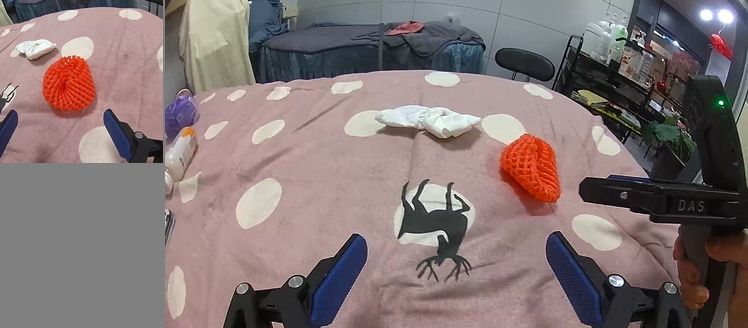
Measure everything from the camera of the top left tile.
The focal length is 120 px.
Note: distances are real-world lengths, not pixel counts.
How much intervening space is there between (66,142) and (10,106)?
111mm

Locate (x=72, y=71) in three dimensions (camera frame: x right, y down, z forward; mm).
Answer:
(-13, -15, 177)

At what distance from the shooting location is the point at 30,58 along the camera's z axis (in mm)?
236

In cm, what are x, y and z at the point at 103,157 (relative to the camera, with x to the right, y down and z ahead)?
(3.4, 10.1, 13.4)

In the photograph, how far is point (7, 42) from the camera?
0.400 metres

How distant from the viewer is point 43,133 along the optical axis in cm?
15.7

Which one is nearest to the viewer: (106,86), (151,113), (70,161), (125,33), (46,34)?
(70,161)

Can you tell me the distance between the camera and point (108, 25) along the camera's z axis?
258 millimetres

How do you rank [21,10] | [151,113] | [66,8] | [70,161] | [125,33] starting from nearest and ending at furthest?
[70,161] < [151,113] < [125,33] < [66,8] < [21,10]

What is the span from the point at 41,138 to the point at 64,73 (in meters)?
0.104

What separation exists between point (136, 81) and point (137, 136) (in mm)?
127

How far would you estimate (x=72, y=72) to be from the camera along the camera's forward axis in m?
0.178

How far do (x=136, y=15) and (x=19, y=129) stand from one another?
36.4cm

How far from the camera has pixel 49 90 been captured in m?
0.172

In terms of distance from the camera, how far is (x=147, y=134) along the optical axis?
0.456 feet

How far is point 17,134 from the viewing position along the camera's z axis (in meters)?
0.146

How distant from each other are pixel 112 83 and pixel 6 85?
222 millimetres

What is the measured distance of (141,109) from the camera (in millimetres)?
166

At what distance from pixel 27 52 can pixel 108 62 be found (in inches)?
6.85

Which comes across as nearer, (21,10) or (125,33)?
(125,33)

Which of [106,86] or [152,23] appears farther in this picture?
[152,23]

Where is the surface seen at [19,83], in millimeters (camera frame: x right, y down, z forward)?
(-123, 4, 213)

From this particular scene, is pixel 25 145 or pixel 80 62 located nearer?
pixel 25 145
